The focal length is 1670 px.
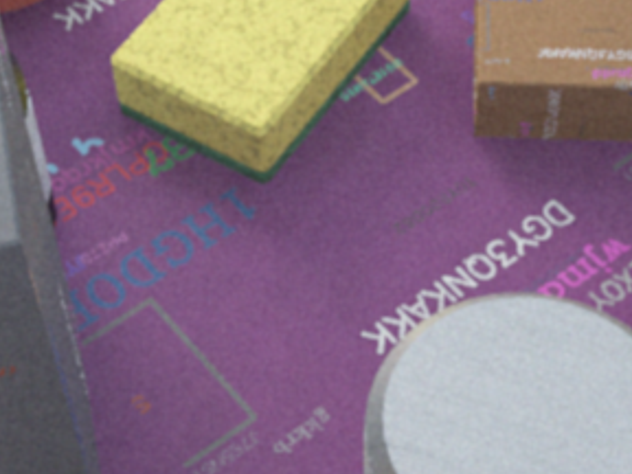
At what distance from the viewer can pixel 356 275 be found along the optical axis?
0.536 metres

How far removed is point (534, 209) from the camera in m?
0.549

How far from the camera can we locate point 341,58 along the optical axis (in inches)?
22.18

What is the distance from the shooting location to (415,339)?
392 millimetres
